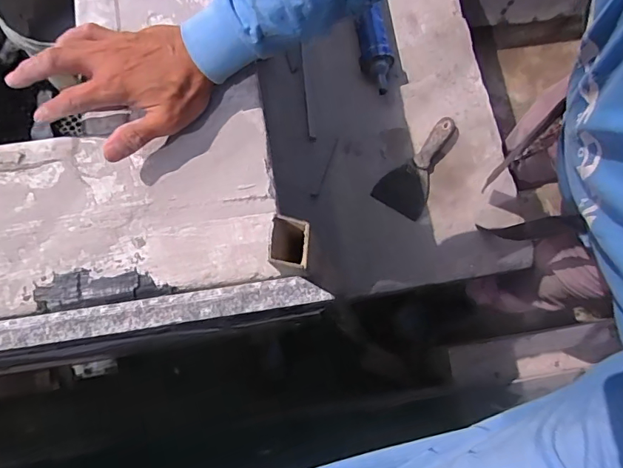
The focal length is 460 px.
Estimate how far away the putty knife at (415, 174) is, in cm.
83.5
